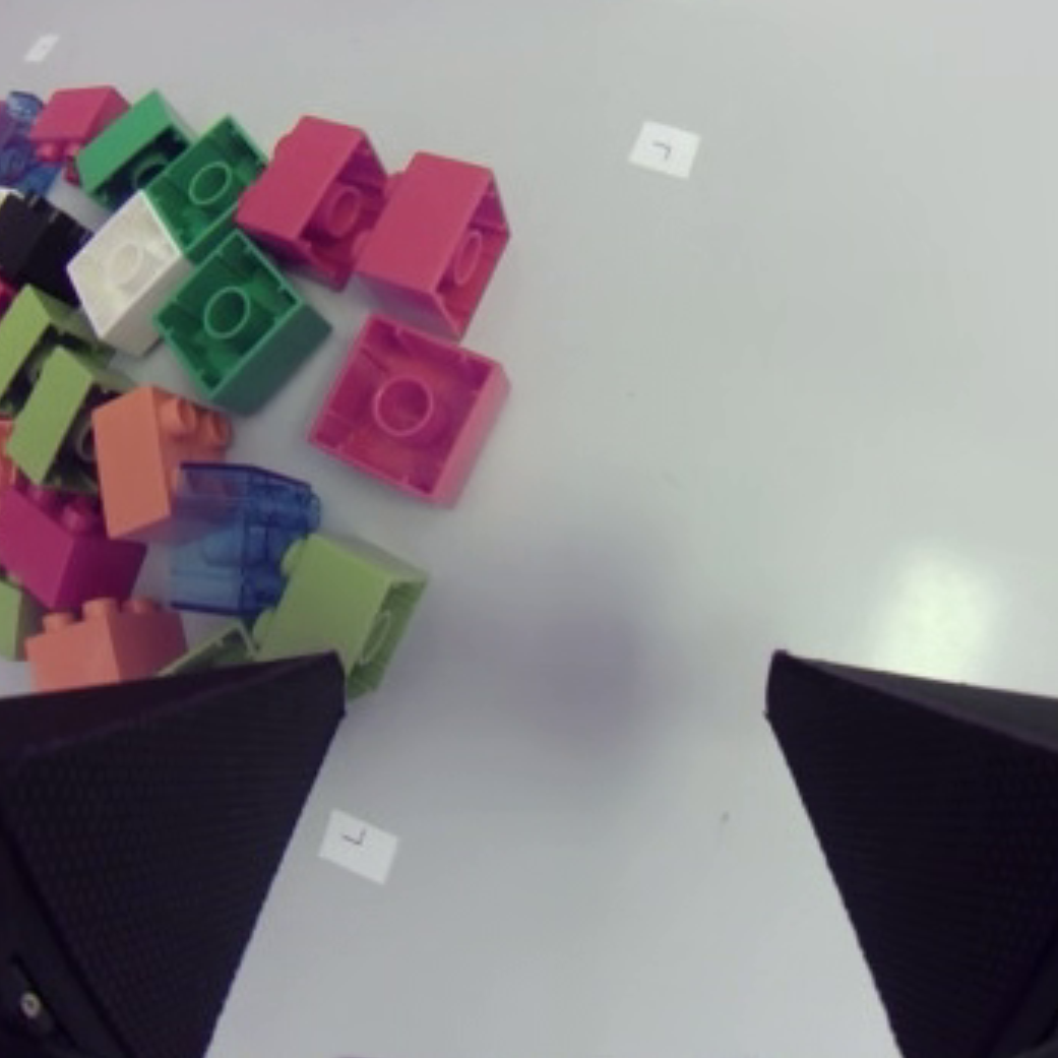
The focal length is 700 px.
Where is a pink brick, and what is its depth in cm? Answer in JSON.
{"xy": [410, 407], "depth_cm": 14.8}
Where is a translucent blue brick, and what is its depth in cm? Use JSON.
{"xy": [242, 513], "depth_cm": 13.1}
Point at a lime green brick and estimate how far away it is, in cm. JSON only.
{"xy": [339, 611], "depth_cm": 12.7}
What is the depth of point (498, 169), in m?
0.169
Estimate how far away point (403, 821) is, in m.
0.152
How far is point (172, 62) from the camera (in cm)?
18.3
